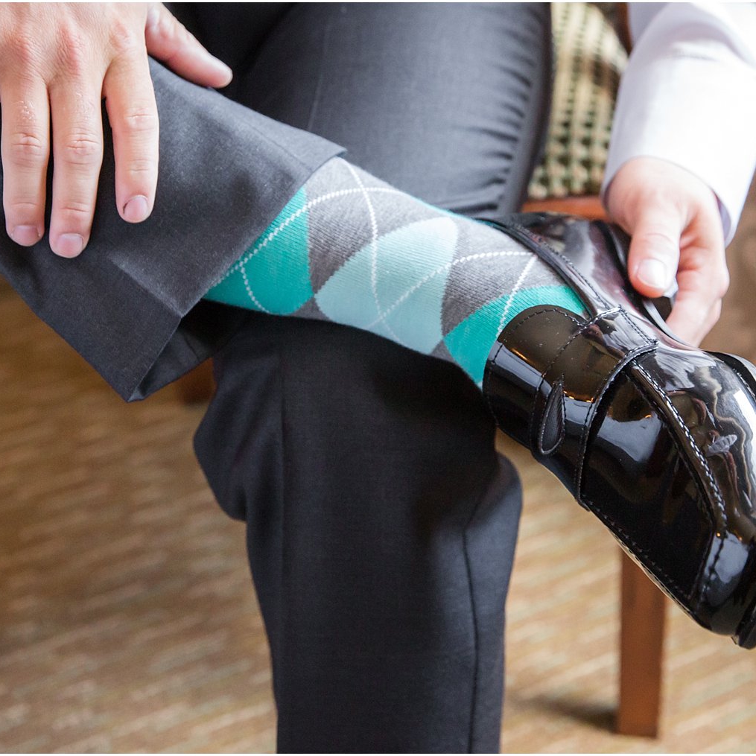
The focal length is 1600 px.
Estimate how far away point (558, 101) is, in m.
1.194
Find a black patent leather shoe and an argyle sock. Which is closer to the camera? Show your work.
Black patent leather shoe: pixel (652, 433), depth ≈ 81.8 cm
Argyle sock: pixel (391, 270), depth ≈ 90.2 cm
Depths: 81.8 < 90.2
Closer: black patent leather shoe
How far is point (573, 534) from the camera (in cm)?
149.9
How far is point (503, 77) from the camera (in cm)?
111.0
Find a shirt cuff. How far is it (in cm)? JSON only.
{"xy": [694, 124], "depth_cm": 104.6}
